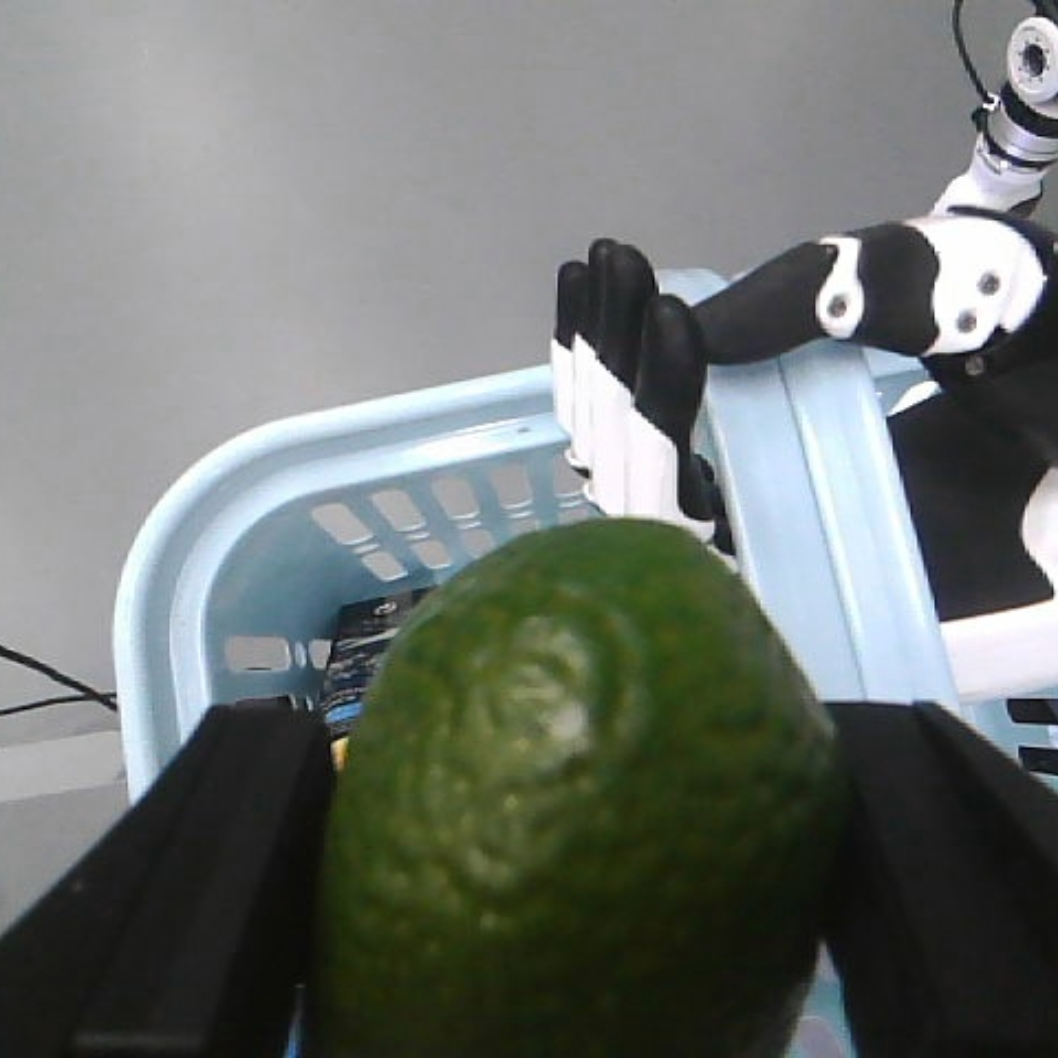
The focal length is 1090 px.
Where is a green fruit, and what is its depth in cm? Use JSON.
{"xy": [587, 814], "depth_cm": 8.7}
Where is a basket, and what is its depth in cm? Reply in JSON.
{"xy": [303, 479], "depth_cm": 31.6}
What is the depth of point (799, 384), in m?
0.21
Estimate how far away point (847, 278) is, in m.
0.20
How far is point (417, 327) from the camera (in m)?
1.30
